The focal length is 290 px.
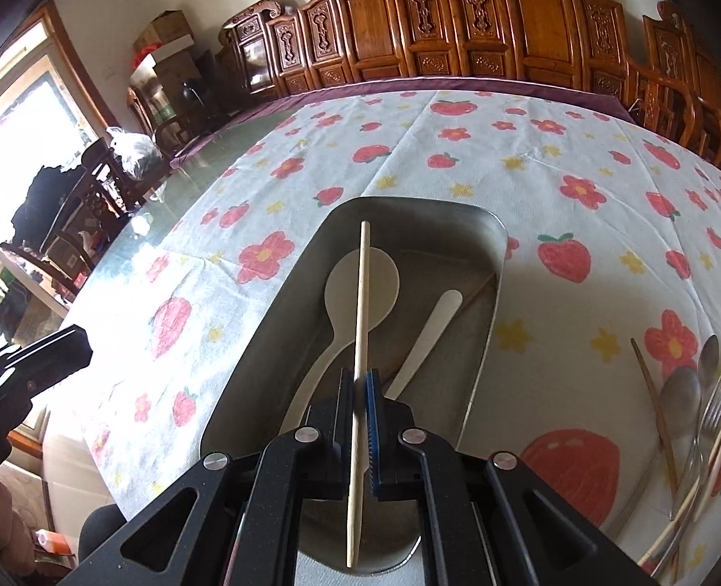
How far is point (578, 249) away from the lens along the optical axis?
0.627 feet

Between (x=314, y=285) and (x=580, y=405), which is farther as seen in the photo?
(x=314, y=285)

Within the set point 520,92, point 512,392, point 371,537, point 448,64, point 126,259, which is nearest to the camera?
point 371,537

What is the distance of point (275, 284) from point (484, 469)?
231mm

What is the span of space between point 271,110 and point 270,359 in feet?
4.52

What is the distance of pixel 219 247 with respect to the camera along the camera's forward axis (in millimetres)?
327

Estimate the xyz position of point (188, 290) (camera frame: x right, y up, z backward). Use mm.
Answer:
(-199, 5, -297)

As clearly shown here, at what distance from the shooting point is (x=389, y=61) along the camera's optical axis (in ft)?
3.11

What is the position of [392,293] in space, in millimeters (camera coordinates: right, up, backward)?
(21, -1, -187)

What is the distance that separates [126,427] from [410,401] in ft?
0.95

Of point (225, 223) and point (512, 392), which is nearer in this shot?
point (512, 392)

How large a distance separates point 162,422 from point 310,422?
217 millimetres

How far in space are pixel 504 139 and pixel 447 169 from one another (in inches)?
4.47

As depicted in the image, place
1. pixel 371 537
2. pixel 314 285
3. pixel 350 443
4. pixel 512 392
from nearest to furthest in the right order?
pixel 350 443 → pixel 371 537 → pixel 512 392 → pixel 314 285

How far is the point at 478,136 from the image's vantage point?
32.4cm

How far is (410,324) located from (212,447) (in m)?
0.15

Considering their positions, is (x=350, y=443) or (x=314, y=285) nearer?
(x=350, y=443)

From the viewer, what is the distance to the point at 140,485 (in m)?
0.17

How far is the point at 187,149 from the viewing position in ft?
3.92

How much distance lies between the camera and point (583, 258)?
0.18 meters

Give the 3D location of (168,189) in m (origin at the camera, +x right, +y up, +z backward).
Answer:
(-0.477, 0.264, -0.582)

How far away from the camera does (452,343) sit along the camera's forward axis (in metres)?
0.18

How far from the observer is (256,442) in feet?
0.53
